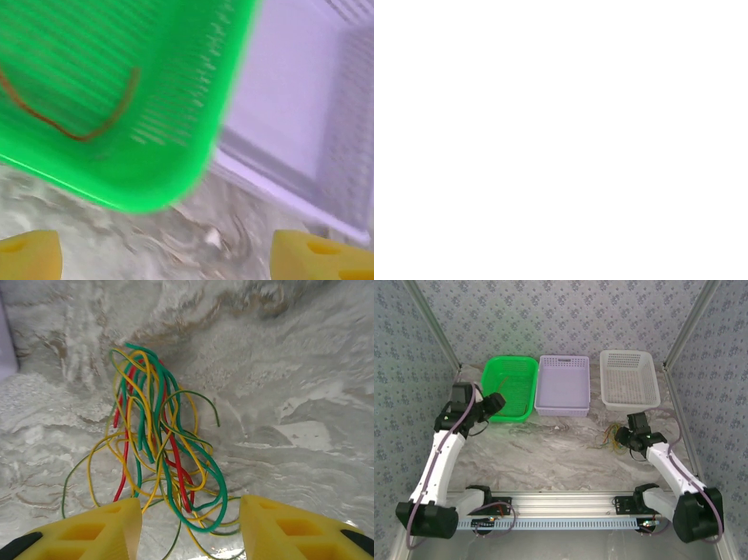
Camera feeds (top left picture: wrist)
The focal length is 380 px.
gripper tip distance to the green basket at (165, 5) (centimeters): 34.2
